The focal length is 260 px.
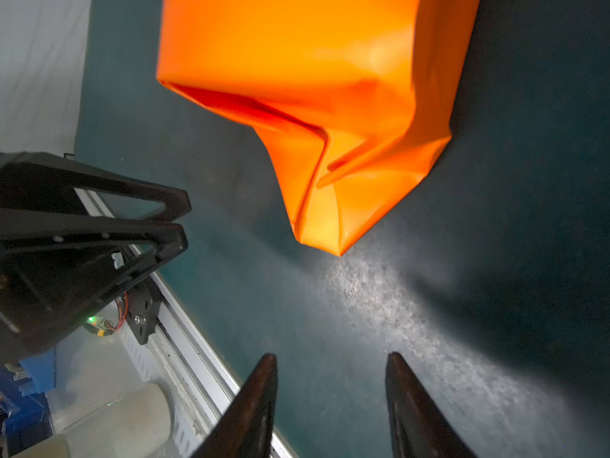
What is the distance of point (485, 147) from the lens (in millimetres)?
113

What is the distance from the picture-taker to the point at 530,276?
0.104m

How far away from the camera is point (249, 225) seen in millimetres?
217

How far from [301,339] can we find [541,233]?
0.152 meters

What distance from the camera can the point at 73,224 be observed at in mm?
131

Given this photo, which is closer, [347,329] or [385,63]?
[385,63]

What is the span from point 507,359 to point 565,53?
125 millimetres

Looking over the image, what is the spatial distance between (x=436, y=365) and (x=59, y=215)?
197 millimetres

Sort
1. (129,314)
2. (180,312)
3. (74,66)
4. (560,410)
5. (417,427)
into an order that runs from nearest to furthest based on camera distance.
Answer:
(417,427) < (560,410) < (180,312) < (129,314) < (74,66)

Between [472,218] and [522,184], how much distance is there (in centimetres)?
2.4

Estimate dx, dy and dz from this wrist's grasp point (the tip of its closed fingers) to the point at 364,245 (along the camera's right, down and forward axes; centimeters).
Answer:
(2.9, -3.8, 5.8)

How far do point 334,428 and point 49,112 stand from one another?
653mm

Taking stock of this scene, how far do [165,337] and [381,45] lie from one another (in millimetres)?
341

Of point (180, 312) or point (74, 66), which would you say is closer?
point (180, 312)

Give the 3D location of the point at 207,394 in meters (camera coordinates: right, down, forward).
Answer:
(-0.093, 0.149, 0.261)

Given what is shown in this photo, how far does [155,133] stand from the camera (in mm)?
315

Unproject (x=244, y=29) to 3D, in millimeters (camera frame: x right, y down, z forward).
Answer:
(-20, -64, 88)

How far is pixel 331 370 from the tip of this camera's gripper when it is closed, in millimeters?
86

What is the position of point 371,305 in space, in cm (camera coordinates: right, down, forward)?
(4.1, 4.3, 15.1)

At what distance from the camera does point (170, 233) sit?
0.489 feet

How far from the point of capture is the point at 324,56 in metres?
0.072

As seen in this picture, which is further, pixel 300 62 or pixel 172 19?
pixel 172 19

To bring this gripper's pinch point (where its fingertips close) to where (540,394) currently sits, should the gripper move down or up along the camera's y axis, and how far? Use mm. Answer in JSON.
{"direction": "down", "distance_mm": 19}

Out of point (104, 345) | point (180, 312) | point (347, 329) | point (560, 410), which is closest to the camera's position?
point (560, 410)

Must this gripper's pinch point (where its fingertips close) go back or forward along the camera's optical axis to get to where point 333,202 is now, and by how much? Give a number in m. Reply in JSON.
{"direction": "forward", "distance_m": 0.046}

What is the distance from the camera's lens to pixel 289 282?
0.192 metres

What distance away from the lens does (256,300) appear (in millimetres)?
214
